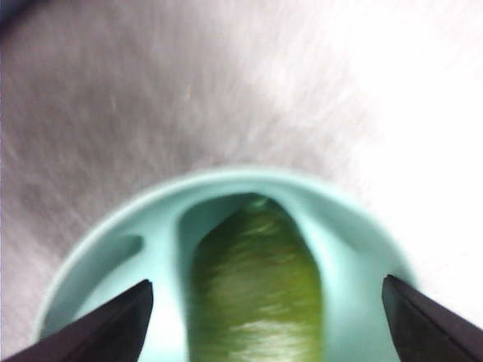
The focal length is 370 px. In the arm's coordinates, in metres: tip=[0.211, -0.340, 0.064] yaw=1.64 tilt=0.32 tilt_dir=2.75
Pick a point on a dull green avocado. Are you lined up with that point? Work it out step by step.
Dull green avocado: pixel (255, 310)
Going straight down, the gripper lands at: (270, 282)
Offset right in the image ≈ -0.005 m
Offset up in the image ≈ -0.009 m
Image right, in the arm's axes = (cos(yaw), sin(yaw)) = (cos(1.64), sin(1.64)) = (-0.069, 0.998)
Image up, in the arm's axes = (-sin(yaw), cos(yaw)) = (-0.998, -0.069)
Move = offset right * image right + offset up * image up = -0.005 * (-0.069, 0.998) + (-0.009) * (-0.998, -0.069) = (0.009, -0.004) m
Goal = tip + move = (0.211, -0.340) + (0.009, -0.004) = (0.220, -0.344) m
Length of the move = sqrt(0.009^2 + (-0.004)^2) = 0.010 m
Lined up (within 0.02 m)? 0.010 < 0.02, so yes
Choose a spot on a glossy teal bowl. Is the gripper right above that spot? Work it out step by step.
Glossy teal bowl: pixel (146, 240)
Going straight down, the gripper lands at: (270, 282)
Offset right in the image ≈ -0.046 m
Offset up in the image ≈ 0.010 m
Image right, in the arm's axes = (cos(yaw), sin(yaw)) = (cos(1.64), sin(1.64)) = (-0.069, 0.998)
Image up, in the arm's axes = (-sin(yaw), cos(yaw)) = (-0.998, -0.069)
Move = offset right * image right + offset up * image up = -0.046 * (-0.069, 0.998) + 0.010 * (-0.998, -0.069) = (-0.007, -0.047) m
Goal = tip + move = (0.211, -0.340) + (-0.007, -0.047) = (0.204, -0.387) m
Length of the move = sqrt((-0.007)^2 + (-0.047)^2) = 0.048 m
Lined up (within 0.02 m)? 0.048 >= 0.02, so no
